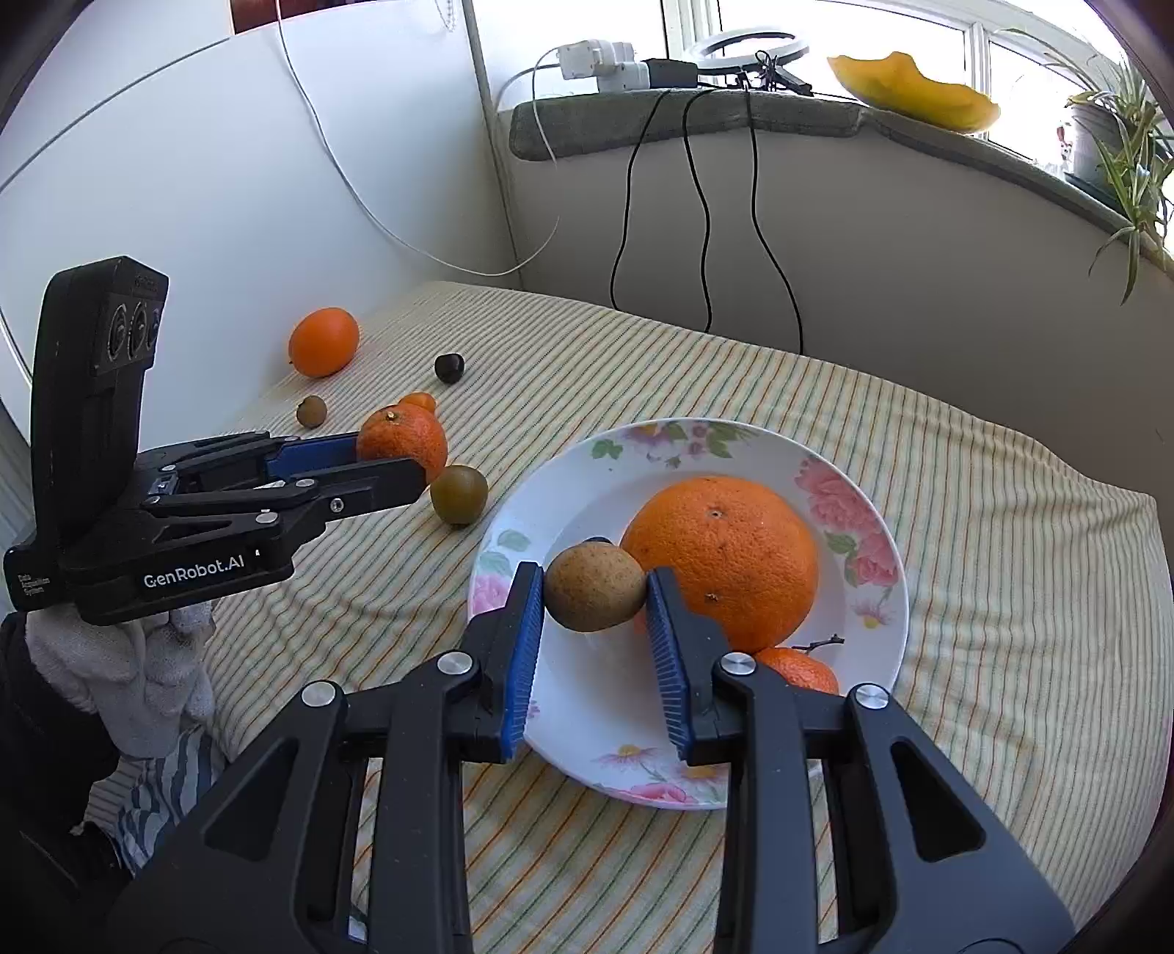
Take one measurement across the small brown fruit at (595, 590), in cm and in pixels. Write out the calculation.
True size ≈ 2.4 cm
Edges: (579, 543), (609, 628)
Apparent size = sqrt((609 - 579)^2 + (628 - 543)^2) = 90 px
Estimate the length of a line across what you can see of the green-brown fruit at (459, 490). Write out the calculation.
True size ≈ 3.3 cm
Edges: (459, 464), (459, 528)
Apparent size = 528 - 464 = 64 px
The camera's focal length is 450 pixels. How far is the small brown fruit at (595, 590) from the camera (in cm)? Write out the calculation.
Depth = focal length * true size / apparent size = 450 * 2.4 / 90 = 12.0 cm
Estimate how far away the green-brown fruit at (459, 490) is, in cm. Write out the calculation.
Depth = focal length * true size / apparent size = 450 * 3.3 / 64 = 23.2 cm
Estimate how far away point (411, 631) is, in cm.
19.4
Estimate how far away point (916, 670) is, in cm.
14.5
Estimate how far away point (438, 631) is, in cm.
19.3
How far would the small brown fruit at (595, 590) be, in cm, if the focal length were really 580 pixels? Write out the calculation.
Depth = focal length * true size / apparent size = 580 * 2.4 / 90 = 15.5 cm
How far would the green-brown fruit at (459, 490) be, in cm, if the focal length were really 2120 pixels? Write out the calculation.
Depth = focal length * true size / apparent size = 2120 * 3.3 / 64 = 109.3 cm
